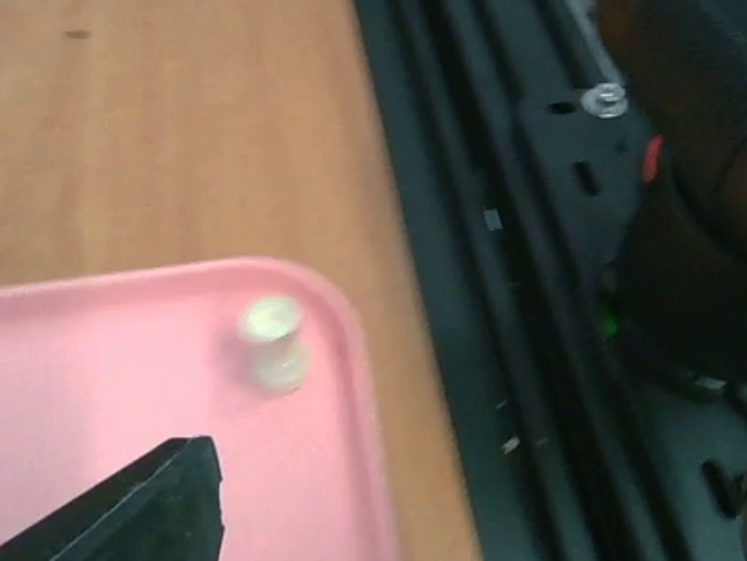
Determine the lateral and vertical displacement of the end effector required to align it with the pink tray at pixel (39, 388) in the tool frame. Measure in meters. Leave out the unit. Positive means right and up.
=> -0.121, -0.051
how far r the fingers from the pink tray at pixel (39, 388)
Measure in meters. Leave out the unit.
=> 0.157
